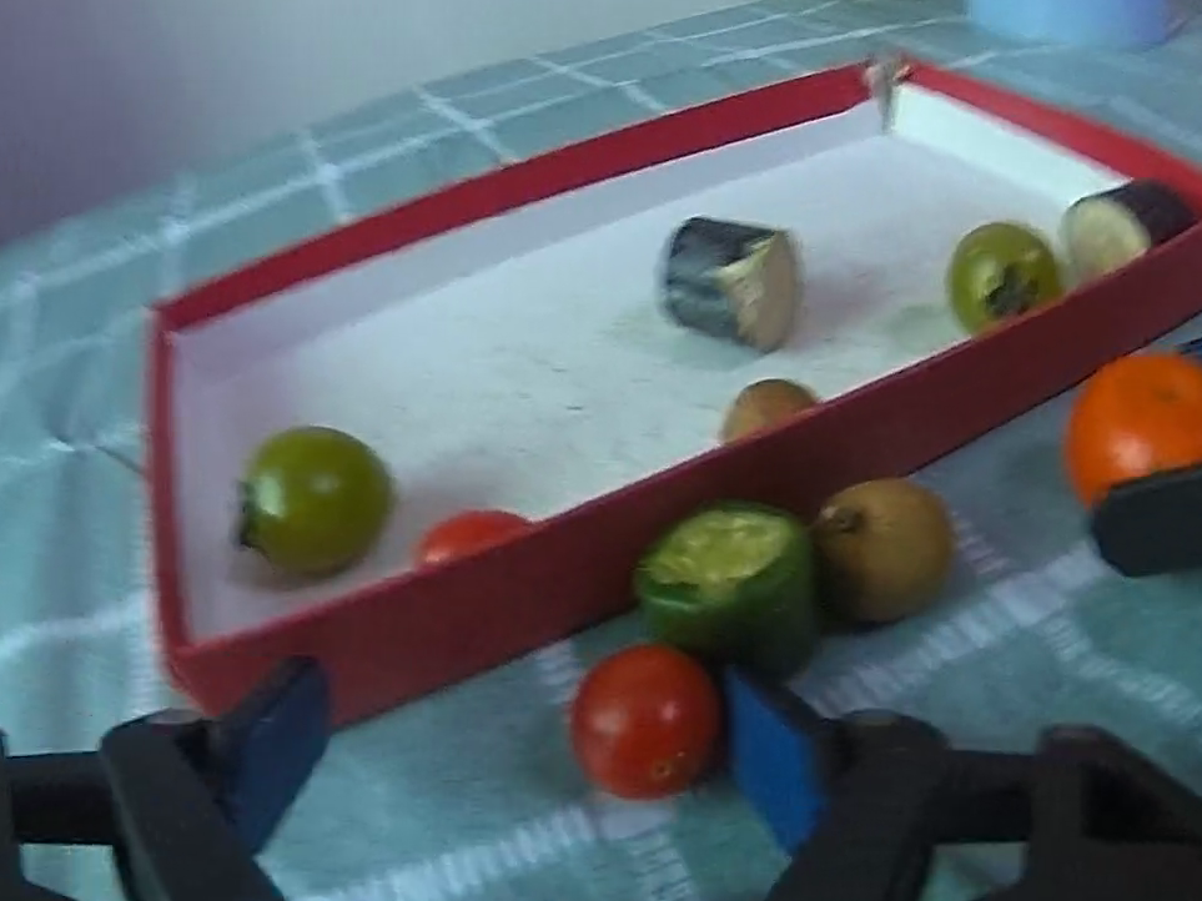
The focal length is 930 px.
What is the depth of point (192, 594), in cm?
20.2
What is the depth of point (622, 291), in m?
0.304
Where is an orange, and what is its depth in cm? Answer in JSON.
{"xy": [1156, 427], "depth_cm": 15.6}
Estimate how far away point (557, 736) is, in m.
0.169
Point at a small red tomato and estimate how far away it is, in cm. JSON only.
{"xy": [471, 534], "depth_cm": 18.5}
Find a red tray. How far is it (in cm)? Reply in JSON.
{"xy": [615, 532], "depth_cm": 17.4}
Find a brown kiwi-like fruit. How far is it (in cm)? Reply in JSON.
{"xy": [883, 552], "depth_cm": 16.2}
